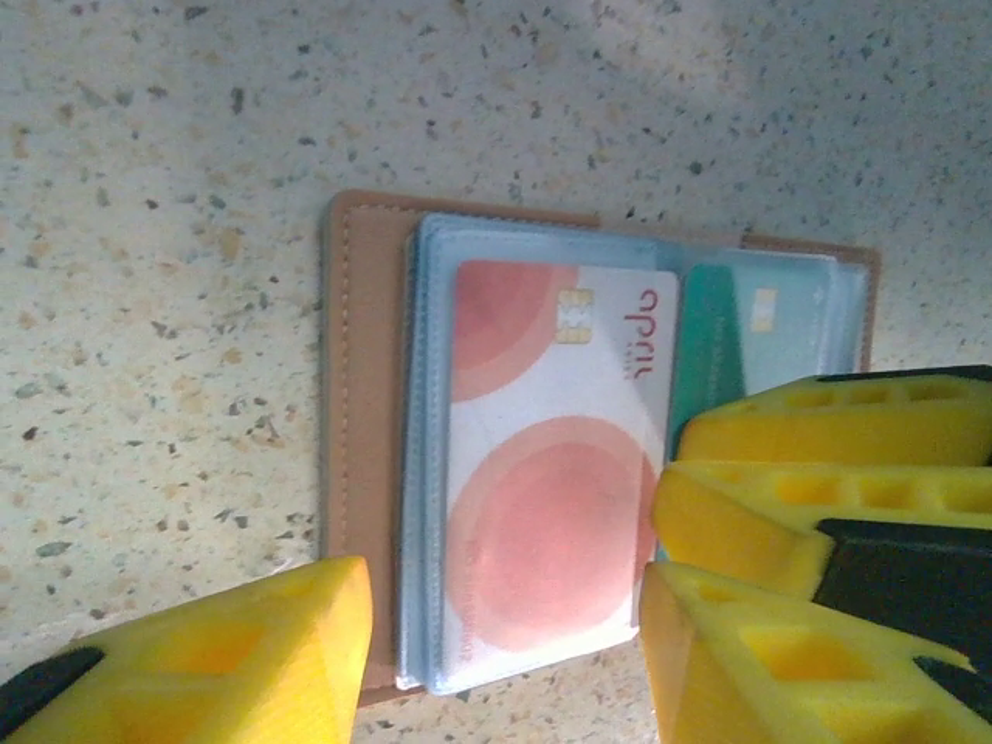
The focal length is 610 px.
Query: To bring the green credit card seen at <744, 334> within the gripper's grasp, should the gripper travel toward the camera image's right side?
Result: Yes.
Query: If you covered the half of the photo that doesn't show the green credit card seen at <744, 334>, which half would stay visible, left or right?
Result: Right.
